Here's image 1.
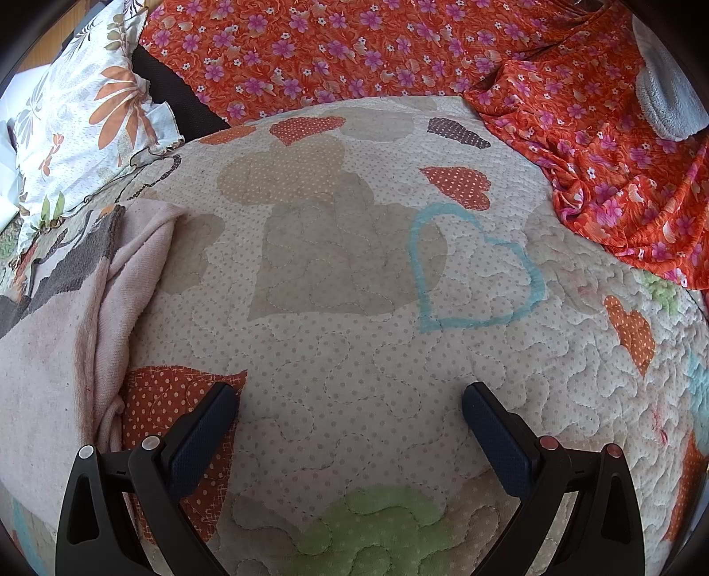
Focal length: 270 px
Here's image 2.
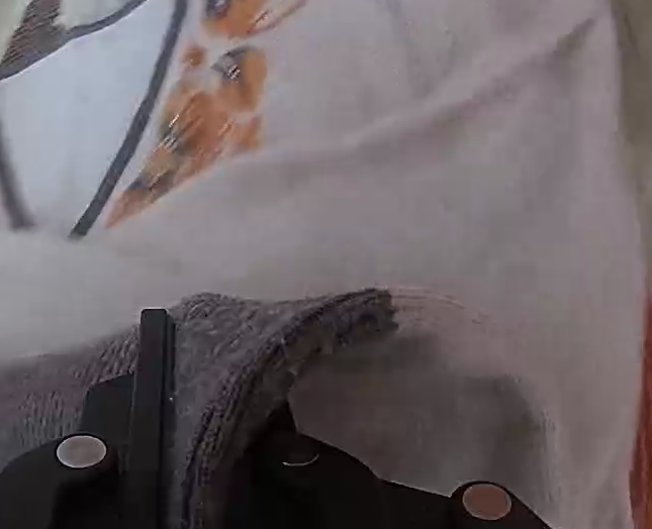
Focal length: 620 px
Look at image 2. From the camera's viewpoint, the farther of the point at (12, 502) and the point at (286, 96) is the point at (286, 96).
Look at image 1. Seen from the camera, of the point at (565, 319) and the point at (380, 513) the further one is the point at (565, 319).
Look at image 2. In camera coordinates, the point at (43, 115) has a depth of 12 in.
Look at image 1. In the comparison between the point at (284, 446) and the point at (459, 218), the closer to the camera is the point at (284, 446).
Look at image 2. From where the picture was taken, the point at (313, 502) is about 3 in away.
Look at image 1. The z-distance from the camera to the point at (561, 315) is 5 in.
